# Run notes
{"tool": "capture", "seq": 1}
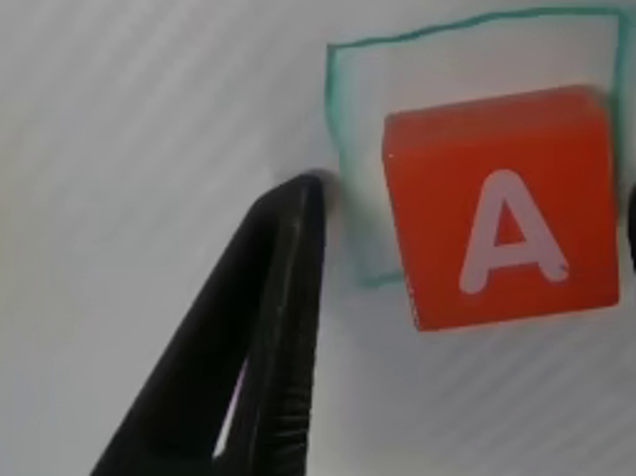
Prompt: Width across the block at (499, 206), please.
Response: Approximately 2.9 centimetres.

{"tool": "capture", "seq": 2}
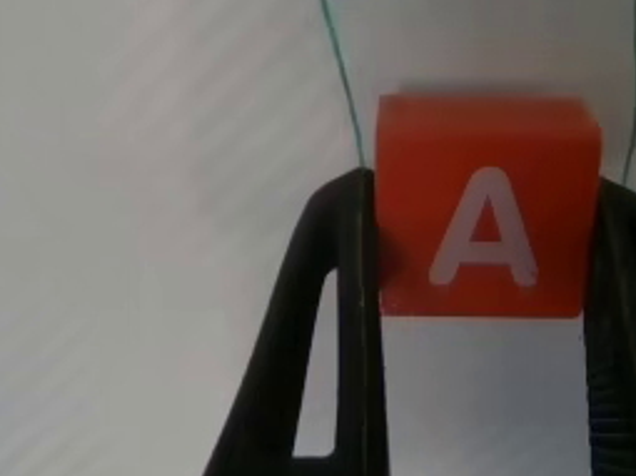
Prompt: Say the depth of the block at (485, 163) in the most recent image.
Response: The depth is 10.5 centimetres.

